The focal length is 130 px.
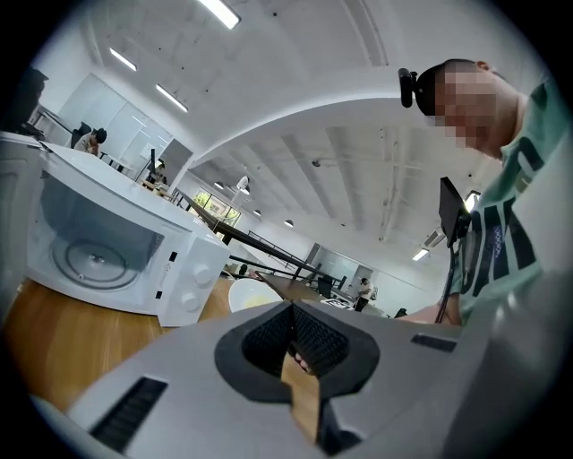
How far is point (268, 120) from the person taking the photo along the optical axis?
1260 mm

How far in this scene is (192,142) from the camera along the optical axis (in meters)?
3.424

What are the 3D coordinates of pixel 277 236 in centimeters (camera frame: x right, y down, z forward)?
(-60.4, 16.4, 708.1)

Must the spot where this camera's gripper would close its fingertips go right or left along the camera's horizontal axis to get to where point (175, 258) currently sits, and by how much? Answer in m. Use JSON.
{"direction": "left", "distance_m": 0.243}

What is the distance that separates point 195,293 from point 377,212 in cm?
494.1

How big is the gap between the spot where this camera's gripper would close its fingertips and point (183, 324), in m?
0.339

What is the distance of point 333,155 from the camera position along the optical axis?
2852 millimetres

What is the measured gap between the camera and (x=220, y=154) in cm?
248.3

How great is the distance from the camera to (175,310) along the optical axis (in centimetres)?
22.2

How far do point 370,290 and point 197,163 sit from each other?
22.609 feet

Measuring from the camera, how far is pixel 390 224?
373.6cm

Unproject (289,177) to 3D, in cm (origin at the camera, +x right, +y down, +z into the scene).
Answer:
(4.1, -213.0, 499.5)

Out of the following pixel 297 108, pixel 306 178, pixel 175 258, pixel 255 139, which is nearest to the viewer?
pixel 175 258

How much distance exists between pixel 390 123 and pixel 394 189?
2.467 m

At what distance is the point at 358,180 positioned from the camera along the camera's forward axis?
10.733ft

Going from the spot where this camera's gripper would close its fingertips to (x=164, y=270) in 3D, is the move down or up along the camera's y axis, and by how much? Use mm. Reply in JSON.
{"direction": "down", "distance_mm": 24}

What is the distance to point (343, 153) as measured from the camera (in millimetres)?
2736

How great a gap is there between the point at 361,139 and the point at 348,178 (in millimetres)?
1331

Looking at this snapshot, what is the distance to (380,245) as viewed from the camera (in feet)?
16.928

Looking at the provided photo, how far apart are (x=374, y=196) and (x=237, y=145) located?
3.631 m

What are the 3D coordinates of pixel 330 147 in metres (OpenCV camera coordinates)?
(0.938, -1.907, 2.645)

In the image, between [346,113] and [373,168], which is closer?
[346,113]

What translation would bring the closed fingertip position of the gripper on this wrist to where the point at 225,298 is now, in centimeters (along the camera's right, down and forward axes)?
(-28.1, 23.0, 40.8)

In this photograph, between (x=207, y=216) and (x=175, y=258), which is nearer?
(x=175, y=258)

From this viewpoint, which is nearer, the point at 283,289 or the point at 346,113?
the point at 346,113

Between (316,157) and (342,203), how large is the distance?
2.256 metres

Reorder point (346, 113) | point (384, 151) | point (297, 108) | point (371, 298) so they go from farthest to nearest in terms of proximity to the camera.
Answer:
1. point (371, 298)
2. point (384, 151)
3. point (297, 108)
4. point (346, 113)
